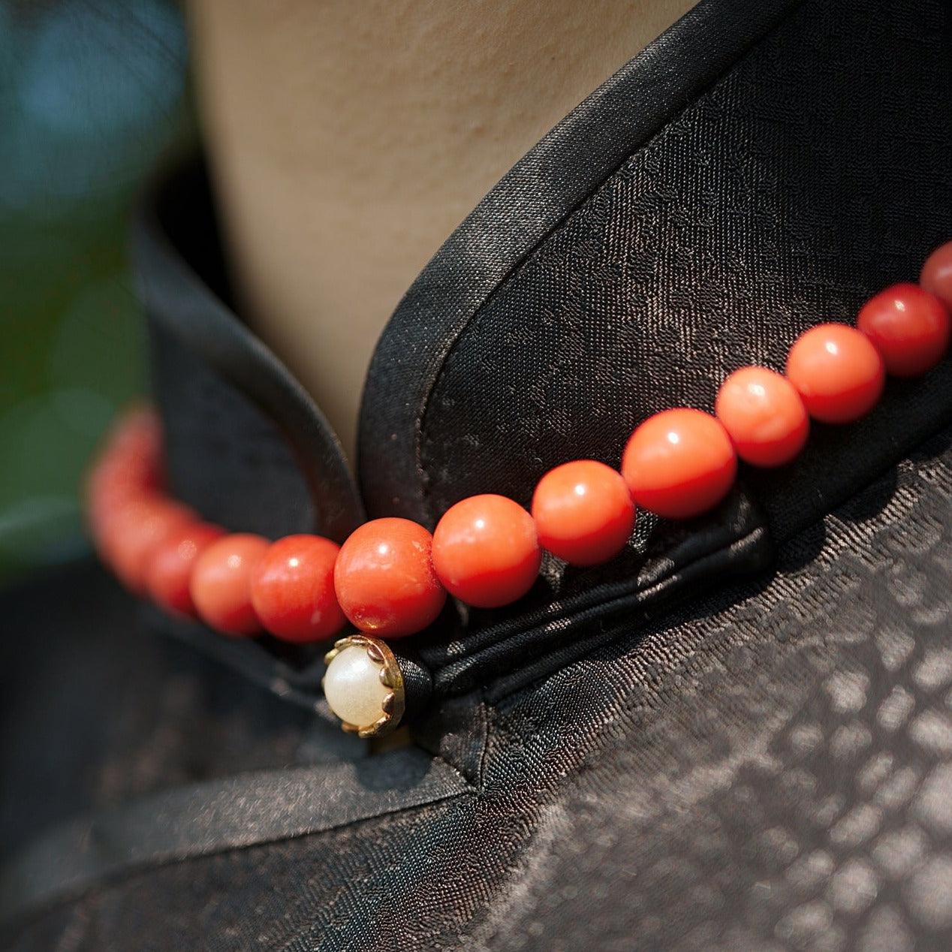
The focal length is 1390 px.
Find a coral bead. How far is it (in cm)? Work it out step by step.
Position in the image: (388, 579)
Edges: (376, 519), (400, 637)
Size in pixels = √((400 − 376)² + (637 − 519)²) = 120 px
True size ≈ 1.2 cm
Depth = focal length × true size / size in pixels = 1390 × 1.2 / 120 = 13.9 cm
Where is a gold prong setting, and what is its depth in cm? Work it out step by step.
Position in the image: (364, 685)
Edges: (349, 635), (379, 736)
Size in pixels = √((379 − 349)² + (736 − 635)²) = 105 px
True size ≈ 1.1 cm
Depth = focal length × true size / size in pixels = 1390 × 1.1 / 105 = 14.6 cm
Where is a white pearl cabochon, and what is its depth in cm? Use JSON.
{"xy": [355, 688], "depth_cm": 14.1}
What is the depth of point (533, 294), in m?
0.138
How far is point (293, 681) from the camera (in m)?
0.163
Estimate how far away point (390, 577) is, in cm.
13.9
